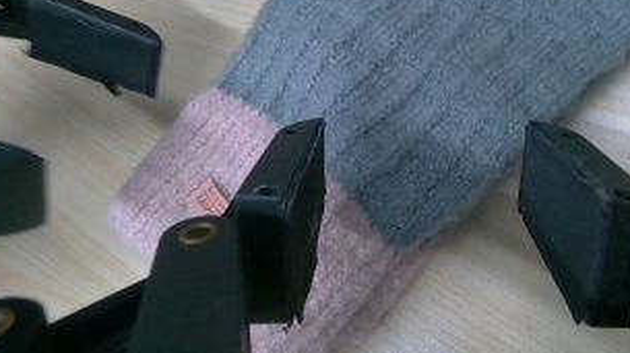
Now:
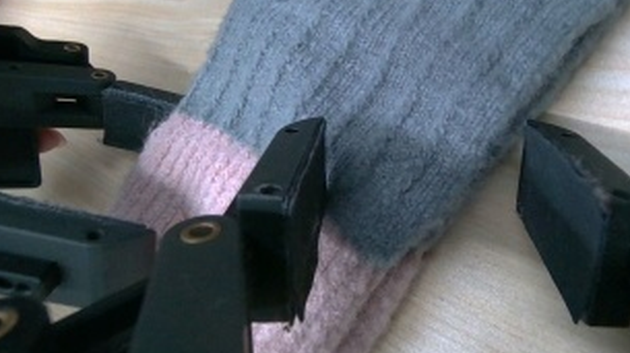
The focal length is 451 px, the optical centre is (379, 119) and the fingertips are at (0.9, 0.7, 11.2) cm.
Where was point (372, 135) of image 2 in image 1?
[402, 135]
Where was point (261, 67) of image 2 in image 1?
[303, 57]
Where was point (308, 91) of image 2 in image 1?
[349, 84]
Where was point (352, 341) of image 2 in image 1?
[363, 314]
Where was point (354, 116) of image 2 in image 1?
[387, 115]
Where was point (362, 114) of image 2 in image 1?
[393, 115]
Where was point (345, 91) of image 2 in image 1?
[381, 92]
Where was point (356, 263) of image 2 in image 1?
[380, 246]
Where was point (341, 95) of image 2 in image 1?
[377, 94]
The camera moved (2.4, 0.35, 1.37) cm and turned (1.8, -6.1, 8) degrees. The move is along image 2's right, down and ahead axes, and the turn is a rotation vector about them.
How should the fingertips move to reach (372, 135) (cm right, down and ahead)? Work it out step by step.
In image 1: (402, 135)
Lens distortion: small
Corrected for the turn = (402, 135) rotated by (-1.8, 6.1, -8) degrees = (454, 143)
Parallax in x = 454 - 372 = 82 px
Pixels from centre = 454 - 379 = 75 px
Depth = (focal length · move right - pixels from centre · move ahead) / parallax = (451 · 2.4 - 75 · 1.37) / 82 = (1082.4 - 102.75) / 82 = 979.65 / 82 = 11.9 cm
Right of the camera = (x - centre x) · depth / focal length = (372 - 379) · 11.9 / 451 = -0.2 cm
Down from the camera = (y - centre y) · depth / focal length = (135 - 119) · 11.9 / 451 = 0.4 cm
From the fingertips = (right, down, depth) - fingertips = (-0.2, 0.4, 11.9) - (0.9, 0.7, 11.2) = (-1.1, -0.3, 0.7) cm
Between the fingers? maybe
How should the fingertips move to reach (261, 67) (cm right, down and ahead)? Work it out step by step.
In image 1: (303, 57)
Lens distortion: small
Corrected for the turn = (303, 57) rotated by (-1.8, 6.1, -8) degrees = (345, 80)
Parallax in x = 345 - 261 = 84 px
Pixels from centre = 345 - 379 = -34 px
Depth = (focal length · move right - pixels from centre · move ahead) / parallax = (451 · 2.4 - (-34) · 1.37) / 84 = (1082.4 - (-46.58)) / 84 = 1128.98 / 84 = 13.4 cm
Right of the camera = (x - centre x) · depth / focal length = (261 - 379) · 13.4 / 451 = -3.5 cm
Down from the camera = (y - centre y) · depth / focal length = (67 - 119) · 13.4 / 451 = -1.5 cm
From the fingertips = (right, down, depth) - fingertips = (-3.5, -1.5, 13.4) - (0.9, 0.7, 11.2) = (-4.4, -2.2, 2.2) cm
Between the fingers? no
